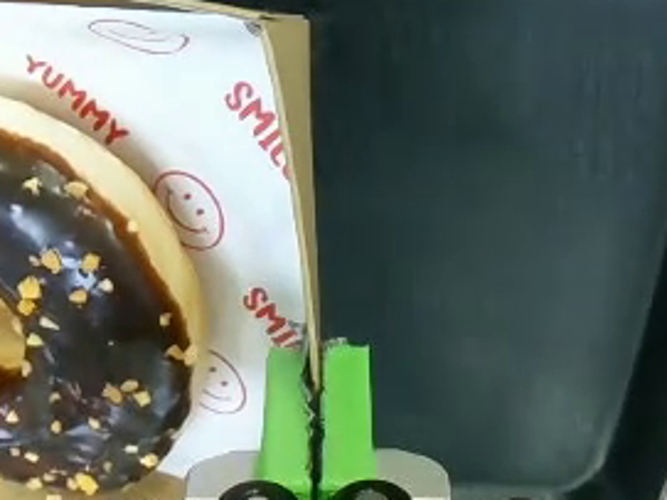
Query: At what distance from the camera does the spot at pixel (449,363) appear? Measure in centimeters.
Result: 32.2cm
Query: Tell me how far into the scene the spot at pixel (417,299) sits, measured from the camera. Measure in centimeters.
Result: 31.1cm
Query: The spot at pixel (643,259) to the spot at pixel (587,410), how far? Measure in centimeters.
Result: 6.5cm
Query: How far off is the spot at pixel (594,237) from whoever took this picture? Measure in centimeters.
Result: 29.8cm
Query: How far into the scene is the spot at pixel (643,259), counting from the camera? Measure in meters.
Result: 0.300m
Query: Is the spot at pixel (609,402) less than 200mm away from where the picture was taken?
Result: No
